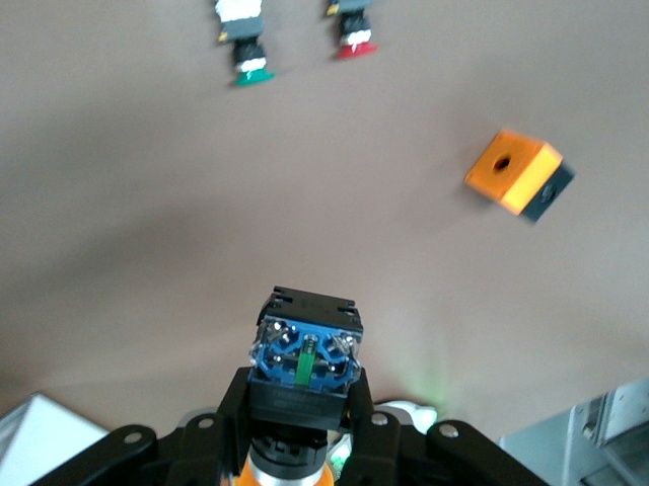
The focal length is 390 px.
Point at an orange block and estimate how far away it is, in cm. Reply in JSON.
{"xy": [513, 173], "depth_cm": 42.9}
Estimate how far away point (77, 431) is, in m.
0.488
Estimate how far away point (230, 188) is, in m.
0.423
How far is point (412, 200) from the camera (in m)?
0.487
